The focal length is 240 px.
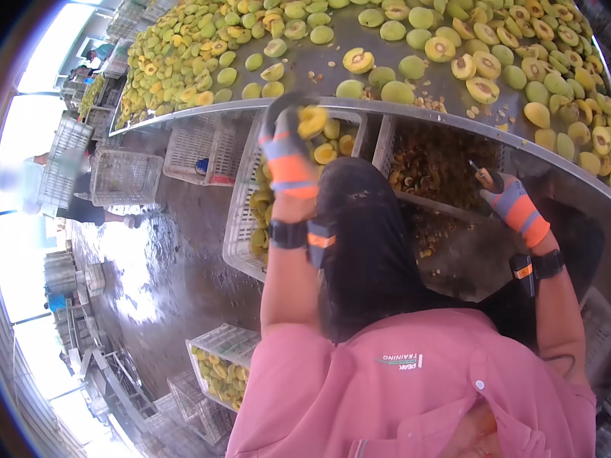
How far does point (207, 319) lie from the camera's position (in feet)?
4.309

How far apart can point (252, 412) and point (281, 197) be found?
0.239m

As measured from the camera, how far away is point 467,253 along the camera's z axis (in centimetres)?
67.9

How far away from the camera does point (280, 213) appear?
287 millimetres

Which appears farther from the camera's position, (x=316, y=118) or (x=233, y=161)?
(x=233, y=161)

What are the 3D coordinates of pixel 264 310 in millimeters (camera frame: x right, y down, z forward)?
(-65, 125, 344)

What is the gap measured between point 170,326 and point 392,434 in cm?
195.3

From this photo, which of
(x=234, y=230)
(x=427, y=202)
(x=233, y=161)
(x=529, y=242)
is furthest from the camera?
(x=233, y=161)

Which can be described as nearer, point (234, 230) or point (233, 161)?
point (234, 230)

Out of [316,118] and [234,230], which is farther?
[234,230]

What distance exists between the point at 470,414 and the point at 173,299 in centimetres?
178.5

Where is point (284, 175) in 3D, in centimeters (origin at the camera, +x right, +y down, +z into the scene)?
(-2.5, -6.3, 27.2)

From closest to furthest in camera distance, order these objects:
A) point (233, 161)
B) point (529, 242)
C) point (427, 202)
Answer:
1. point (529, 242)
2. point (427, 202)
3. point (233, 161)

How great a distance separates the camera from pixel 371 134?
65.5 centimetres

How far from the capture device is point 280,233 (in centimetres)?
29.8

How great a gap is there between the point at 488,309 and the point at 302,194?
42.5 centimetres

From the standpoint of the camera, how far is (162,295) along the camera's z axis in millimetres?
1520

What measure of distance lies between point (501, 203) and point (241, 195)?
696 millimetres

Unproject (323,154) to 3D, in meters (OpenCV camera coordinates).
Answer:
(0.045, -0.205, 0.621)

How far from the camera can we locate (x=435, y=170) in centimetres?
60.4

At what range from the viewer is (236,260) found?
2.493ft

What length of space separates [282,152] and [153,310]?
2.060 meters

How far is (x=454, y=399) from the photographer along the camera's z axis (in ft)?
0.442
